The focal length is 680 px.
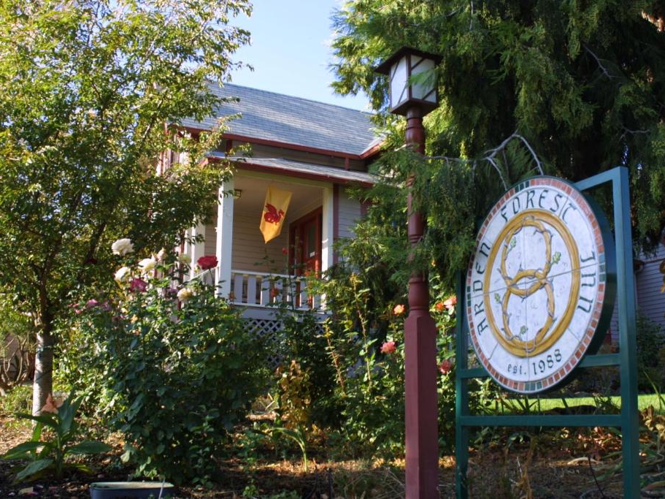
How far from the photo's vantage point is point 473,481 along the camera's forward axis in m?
4.24

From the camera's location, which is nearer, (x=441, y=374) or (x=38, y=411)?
(x=441, y=374)

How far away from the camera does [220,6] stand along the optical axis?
325 inches

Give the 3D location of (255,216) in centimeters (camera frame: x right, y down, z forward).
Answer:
(-174, -74, 1530)

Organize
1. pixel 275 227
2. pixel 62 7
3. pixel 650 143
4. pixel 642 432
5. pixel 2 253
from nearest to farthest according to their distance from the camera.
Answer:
pixel 650 143 → pixel 642 432 → pixel 2 253 → pixel 62 7 → pixel 275 227

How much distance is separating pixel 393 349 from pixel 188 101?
4.02 metres

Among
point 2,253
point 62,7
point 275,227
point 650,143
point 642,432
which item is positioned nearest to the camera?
point 650,143

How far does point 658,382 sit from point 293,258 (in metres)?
7.88

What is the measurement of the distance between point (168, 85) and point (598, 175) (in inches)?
231

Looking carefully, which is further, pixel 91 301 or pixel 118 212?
pixel 118 212

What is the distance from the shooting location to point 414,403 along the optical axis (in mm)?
3991

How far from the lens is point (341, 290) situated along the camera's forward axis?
7317mm

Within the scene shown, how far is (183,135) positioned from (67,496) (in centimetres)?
515

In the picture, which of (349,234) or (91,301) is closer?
(91,301)

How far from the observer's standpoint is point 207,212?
8.34m

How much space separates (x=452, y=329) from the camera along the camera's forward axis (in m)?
6.32

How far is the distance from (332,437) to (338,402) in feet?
1.94

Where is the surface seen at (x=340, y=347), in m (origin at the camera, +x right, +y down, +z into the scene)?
(0.08, 0.99, 6.93)

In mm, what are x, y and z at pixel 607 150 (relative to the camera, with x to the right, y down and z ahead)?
(2026, -731, 5025)

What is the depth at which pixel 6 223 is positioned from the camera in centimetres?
678

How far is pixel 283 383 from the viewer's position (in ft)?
21.3

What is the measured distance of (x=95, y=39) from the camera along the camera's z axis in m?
7.64

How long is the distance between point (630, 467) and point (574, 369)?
46 cm
